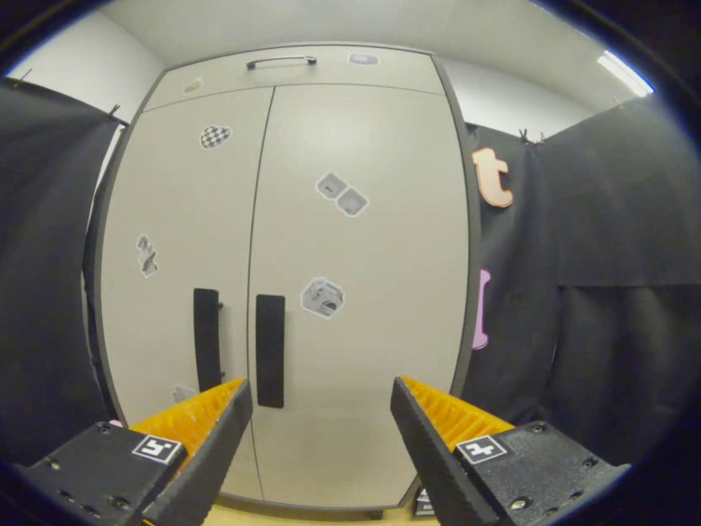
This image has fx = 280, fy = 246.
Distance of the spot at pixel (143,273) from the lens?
~10.9 inches
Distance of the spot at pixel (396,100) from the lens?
~12.4 inches
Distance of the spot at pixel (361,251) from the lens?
~11.6 inches
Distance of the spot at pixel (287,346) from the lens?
~11.2 inches
